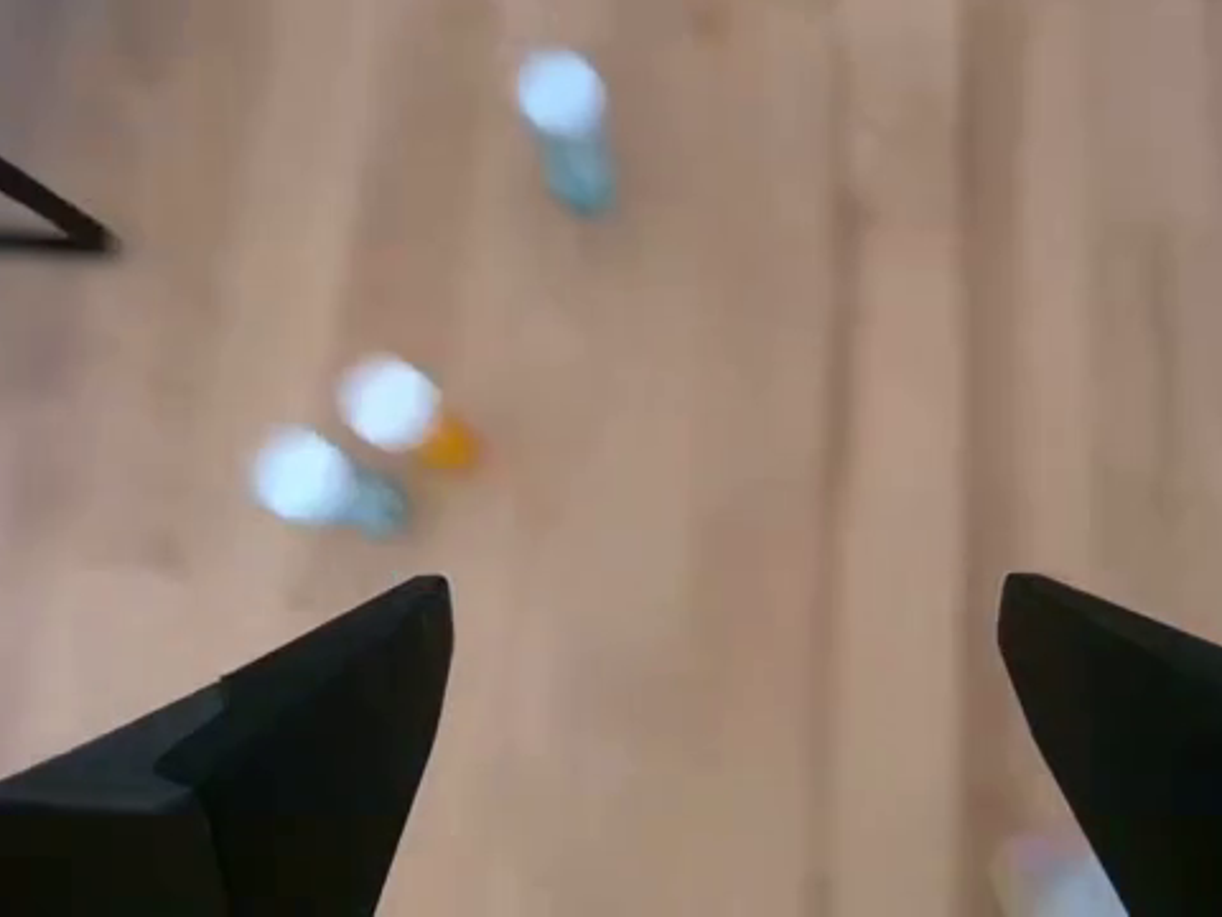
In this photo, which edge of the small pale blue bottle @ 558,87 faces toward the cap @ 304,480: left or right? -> left
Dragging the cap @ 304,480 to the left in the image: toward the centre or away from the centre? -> away from the centre
